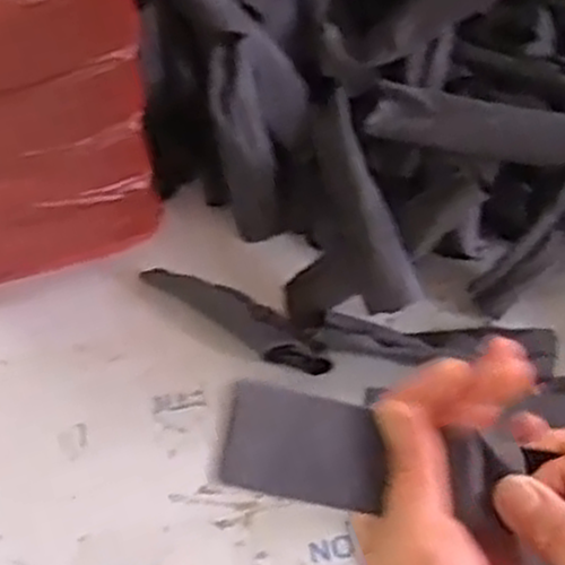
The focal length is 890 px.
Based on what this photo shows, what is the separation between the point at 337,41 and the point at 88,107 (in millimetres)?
168

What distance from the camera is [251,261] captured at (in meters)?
0.627

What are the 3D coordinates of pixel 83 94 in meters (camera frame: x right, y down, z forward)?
(-0.116, -0.109, 0.516)

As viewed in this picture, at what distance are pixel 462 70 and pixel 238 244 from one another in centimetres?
19.5

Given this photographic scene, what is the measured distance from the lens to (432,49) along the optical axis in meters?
0.567

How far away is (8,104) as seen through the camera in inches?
19.67

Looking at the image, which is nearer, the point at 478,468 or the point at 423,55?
the point at 478,468

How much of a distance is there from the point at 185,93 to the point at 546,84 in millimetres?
238

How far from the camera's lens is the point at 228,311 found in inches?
23.42

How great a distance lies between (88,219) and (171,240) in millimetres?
69

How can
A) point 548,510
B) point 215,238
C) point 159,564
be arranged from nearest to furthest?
point 548,510 → point 159,564 → point 215,238

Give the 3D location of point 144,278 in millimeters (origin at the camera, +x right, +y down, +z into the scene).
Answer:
(-96, -3, 620)

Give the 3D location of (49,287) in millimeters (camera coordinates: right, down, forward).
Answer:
(-162, 3, 622)

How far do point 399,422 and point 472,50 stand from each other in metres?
0.308

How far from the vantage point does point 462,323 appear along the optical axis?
0.599 metres

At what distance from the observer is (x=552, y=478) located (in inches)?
14.75

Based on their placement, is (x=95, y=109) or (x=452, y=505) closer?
(x=452, y=505)

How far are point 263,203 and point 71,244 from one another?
13.3cm

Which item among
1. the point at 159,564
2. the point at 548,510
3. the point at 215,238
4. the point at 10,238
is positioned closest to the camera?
the point at 548,510

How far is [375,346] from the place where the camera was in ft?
1.889

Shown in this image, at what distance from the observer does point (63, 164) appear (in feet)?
1.797

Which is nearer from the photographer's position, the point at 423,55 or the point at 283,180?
the point at 423,55

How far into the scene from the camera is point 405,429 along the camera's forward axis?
0.370m
